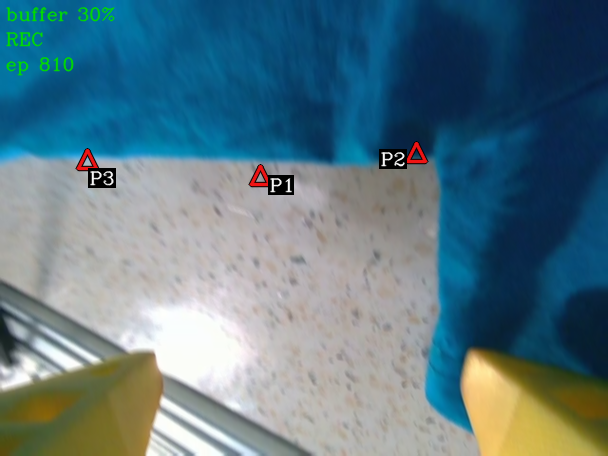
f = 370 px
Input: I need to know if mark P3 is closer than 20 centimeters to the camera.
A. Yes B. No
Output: A
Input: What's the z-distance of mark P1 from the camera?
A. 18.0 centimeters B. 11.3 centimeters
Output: B
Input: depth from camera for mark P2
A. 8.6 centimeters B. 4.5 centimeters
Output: A
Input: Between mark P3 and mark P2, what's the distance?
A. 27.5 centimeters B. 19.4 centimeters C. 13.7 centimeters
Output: C
